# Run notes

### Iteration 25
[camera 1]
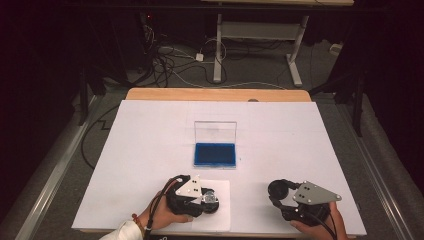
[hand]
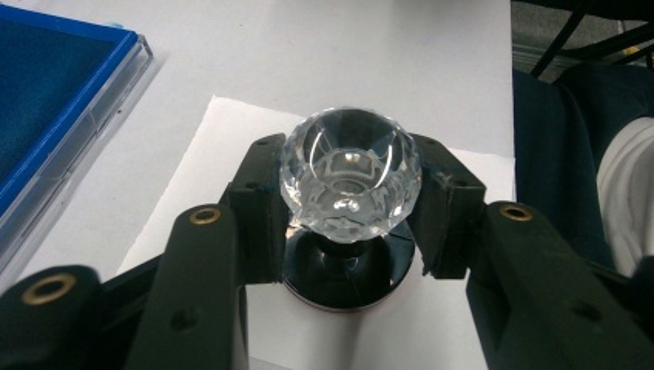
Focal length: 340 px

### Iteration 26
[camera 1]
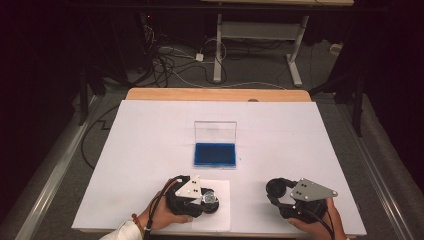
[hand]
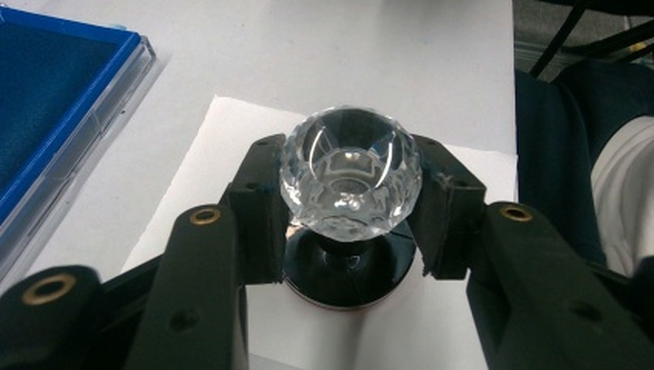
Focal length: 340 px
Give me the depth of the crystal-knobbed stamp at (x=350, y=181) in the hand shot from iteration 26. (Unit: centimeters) 8.0 centimeters
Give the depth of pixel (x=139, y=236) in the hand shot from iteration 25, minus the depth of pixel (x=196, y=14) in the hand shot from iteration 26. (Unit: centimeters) -6.8 centimeters
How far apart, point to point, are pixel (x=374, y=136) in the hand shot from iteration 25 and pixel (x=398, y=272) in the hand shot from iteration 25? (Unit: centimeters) 4.8 centimeters
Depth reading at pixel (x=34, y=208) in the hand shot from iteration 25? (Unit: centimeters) 13.4 centimeters
